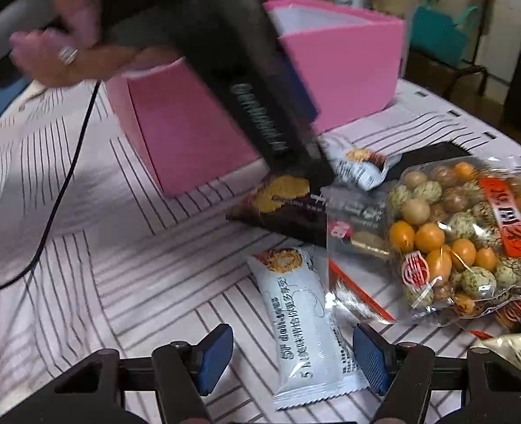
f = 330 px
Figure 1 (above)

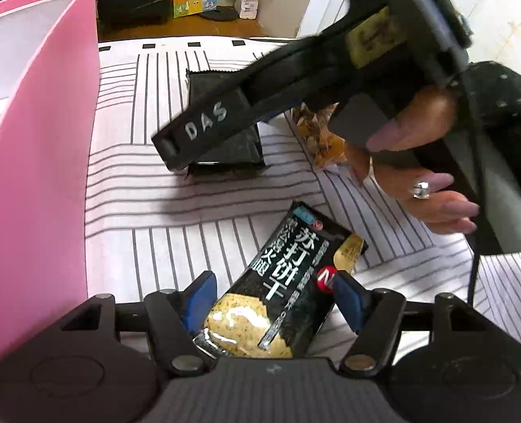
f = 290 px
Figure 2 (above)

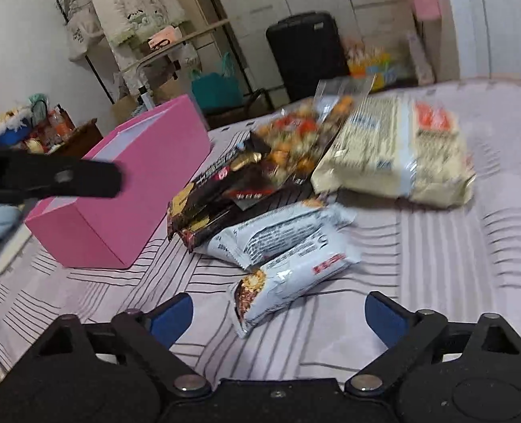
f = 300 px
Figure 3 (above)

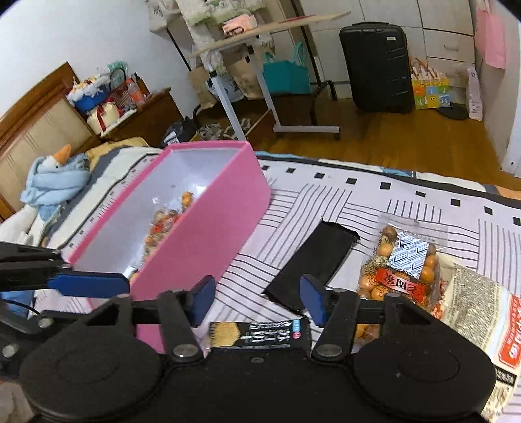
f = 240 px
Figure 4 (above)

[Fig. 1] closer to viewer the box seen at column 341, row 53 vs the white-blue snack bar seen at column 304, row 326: the white-blue snack bar
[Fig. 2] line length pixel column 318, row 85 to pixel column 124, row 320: 106 mm
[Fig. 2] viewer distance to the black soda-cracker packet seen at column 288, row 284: 170 mm
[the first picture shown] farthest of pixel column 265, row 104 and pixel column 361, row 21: pixel column 361, row 21
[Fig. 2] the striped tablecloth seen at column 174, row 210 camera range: 191 mm
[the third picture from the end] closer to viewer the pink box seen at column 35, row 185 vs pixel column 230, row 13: the pink box seen at column 35, row 185
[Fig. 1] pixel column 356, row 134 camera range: 320 mm
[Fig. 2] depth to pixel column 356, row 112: 126 mm
